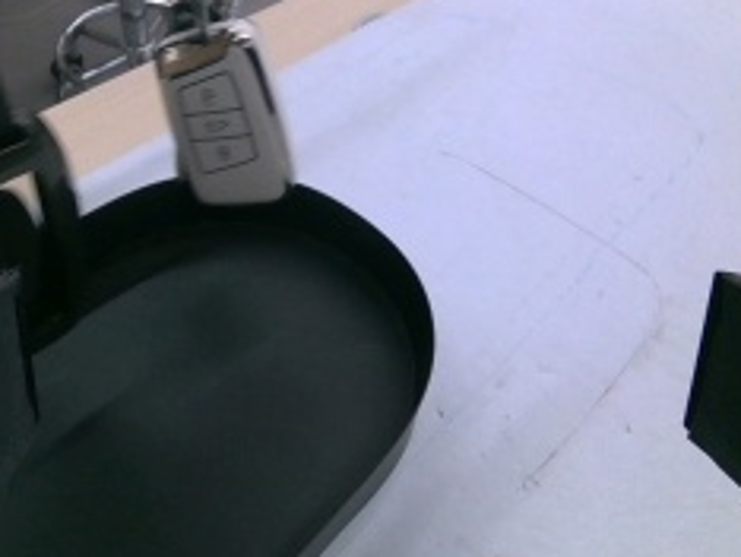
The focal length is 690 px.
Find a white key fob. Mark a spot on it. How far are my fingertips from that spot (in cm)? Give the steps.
Where the fingertips would meet: pixel (350, 305), depth ≈ 11.4 cm
White key fob: pixel (220, 93), depth ≈ 21.7 cm
Forward = object depth - fingertip depth = 21.7 - 11.4 = 10.3 cm
Right of the fingertips ≈ -3.2 cm
Down from the fingertips ≈ -6.0 cm
Distance = √(forward² + right² + down²) = √(10.3² + (-3.2)² + (-6.0)²) = 12.3 cm
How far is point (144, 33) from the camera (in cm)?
129.8
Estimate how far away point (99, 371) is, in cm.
26.5
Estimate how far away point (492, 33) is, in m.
0.446
